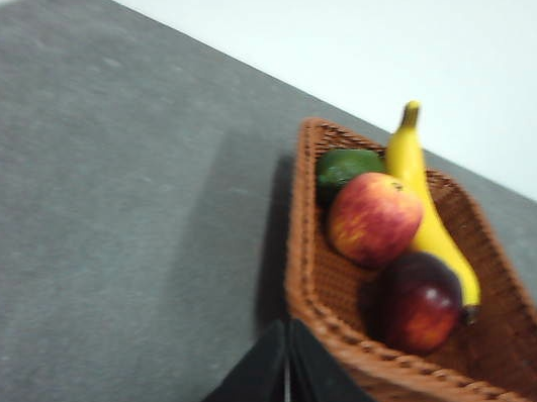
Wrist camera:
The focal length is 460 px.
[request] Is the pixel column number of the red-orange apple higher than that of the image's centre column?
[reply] yes
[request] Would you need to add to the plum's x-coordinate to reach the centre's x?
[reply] no
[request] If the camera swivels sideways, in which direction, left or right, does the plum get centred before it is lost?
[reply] right
